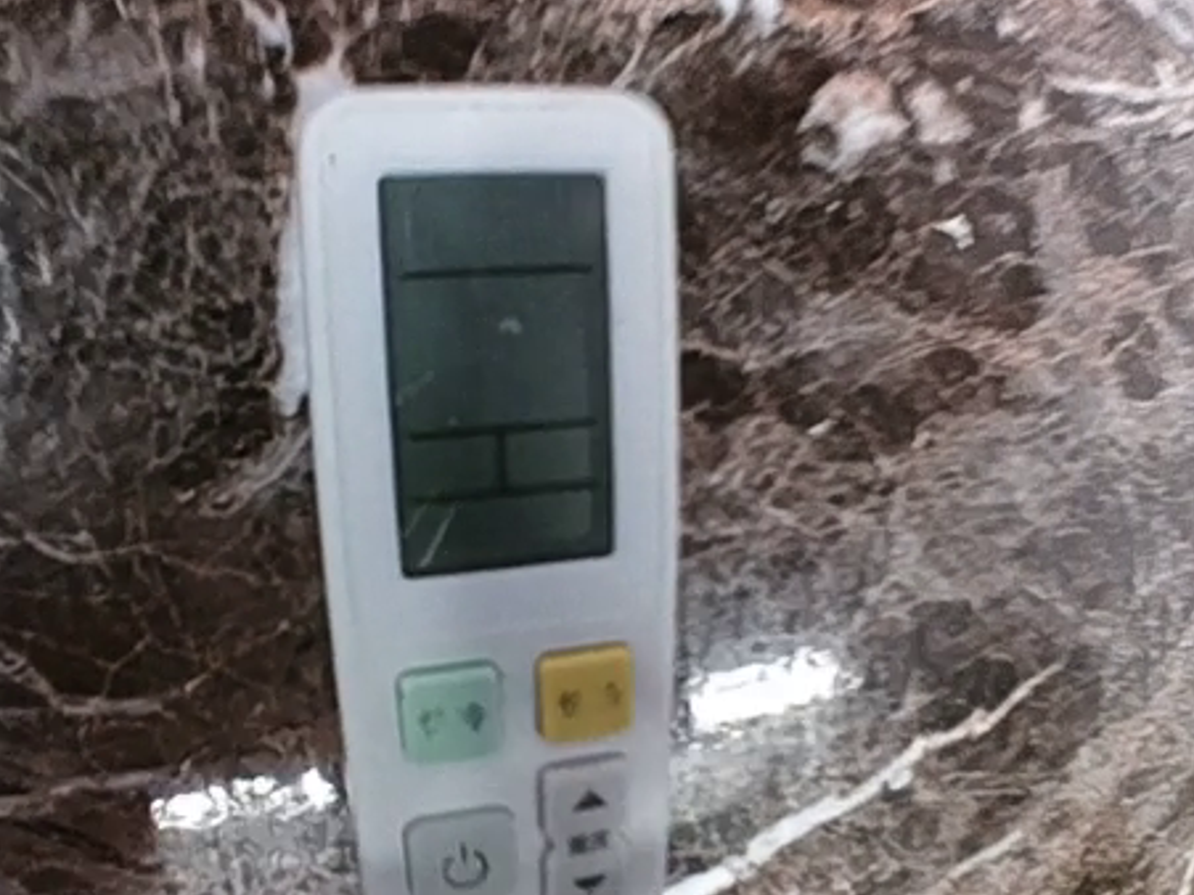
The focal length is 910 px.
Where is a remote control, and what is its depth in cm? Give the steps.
Location: (491, 642)
Opposite edges: (328, 617), (675, 613)
Apparent size = √((675 − 328)² + (617 − 613)²) = 347 px
True size ≈ 3.5 cm
Depth = focal length × true size / apparent size = 910 × 3.5 / 347 = 9.2 cm
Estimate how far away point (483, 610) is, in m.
0.087
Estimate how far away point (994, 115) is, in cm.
11.0
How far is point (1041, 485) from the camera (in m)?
0.127
